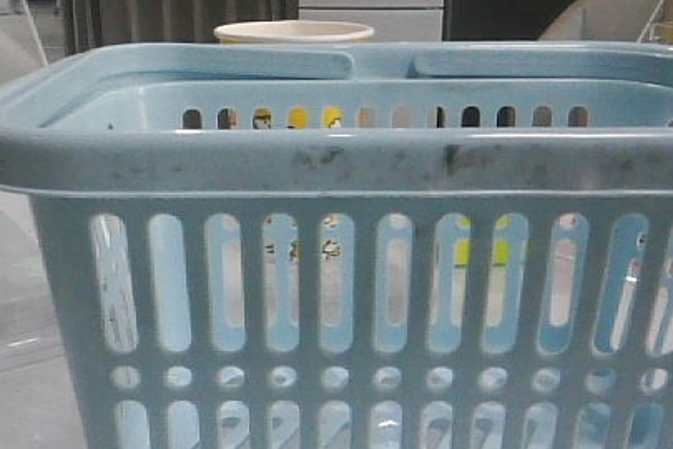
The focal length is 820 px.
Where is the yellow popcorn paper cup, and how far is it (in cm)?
(291, 32), 68.0 cm
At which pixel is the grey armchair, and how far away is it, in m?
(623, 10), 1.636 m
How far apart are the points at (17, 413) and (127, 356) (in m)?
0.187
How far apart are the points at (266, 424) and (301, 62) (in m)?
0.223
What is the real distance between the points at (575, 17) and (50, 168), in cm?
164.0
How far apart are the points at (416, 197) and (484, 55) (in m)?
0.212
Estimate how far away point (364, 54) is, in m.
0.447
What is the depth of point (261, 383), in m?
0.299
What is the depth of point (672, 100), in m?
0.404
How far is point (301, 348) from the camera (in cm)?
29.2
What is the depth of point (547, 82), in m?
0.442
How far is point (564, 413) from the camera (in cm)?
30.2
